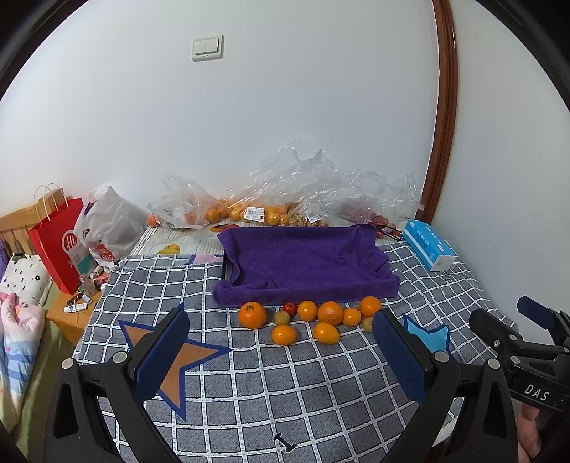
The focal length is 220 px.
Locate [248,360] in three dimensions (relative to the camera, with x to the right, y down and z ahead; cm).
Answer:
(-4.7, 15.7, 27.5)

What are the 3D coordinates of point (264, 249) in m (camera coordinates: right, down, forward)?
(-0.039, 0.005, 0.495)

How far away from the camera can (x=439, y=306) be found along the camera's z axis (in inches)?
14.19

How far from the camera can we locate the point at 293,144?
588mm

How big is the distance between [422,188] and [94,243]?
1.17 meters

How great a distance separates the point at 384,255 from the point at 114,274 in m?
0.59

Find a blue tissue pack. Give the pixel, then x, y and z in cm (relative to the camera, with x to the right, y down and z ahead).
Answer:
[429, 249], at (36.8, 0.5, 45.5)

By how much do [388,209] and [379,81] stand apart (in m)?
0.42

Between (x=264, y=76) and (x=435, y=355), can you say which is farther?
(x=264, y=76)

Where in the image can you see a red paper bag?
[59, 242]

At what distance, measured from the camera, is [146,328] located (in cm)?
28.8

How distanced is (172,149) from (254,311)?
0.53 meters

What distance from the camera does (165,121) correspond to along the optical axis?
0.49 meters

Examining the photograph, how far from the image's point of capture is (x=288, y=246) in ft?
1.67

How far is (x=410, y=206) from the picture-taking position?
2.062 ft

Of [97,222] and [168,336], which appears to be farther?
[97,222]

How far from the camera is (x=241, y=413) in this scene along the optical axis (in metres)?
0.21

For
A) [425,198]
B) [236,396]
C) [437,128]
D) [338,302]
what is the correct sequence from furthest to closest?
1. [425,198]
2. [437,128]
3. [338,302]
4. [236,396]

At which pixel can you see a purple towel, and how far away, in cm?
(303, 264), 46.2 cm

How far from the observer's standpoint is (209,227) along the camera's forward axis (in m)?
0.57
